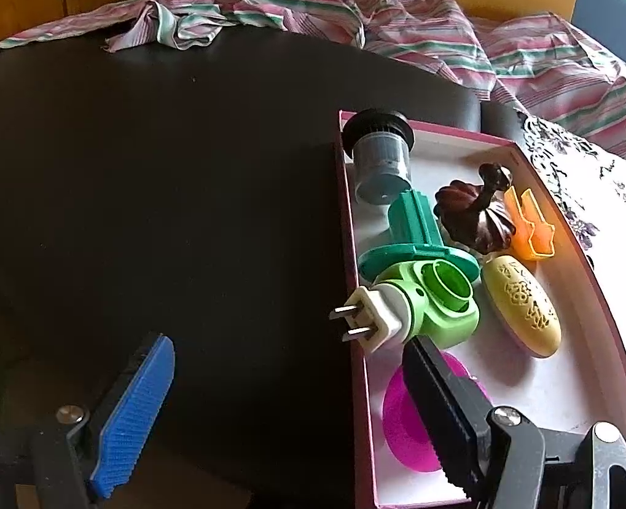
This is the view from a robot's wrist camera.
please estimate depth for the point at column 510, row 82
Measure in centimetres. 64.0
Find out if the point at column 511, row 297 is farther than 10 centimeters from the camera
True or false? true
For my depth test, please say which of the point at column 424, row 149 and the point at column 459, row 37 is the farther object. point at column 459, row 37
If you measured from the camera, would the point at column 558, row 59 or the point at column 74, row 267 be closer? point at column 74, row 267
what depth is the point at column 301, row 7 at
Measure in centimetres. 60.1
So how far is the point at column 301, row 7 from the point at column 74, row 267? Measure in centimetres. 62.6
From the point at column 424, row 149, how far is the point at column 511, row 297? Measure in centimetres. 17.8
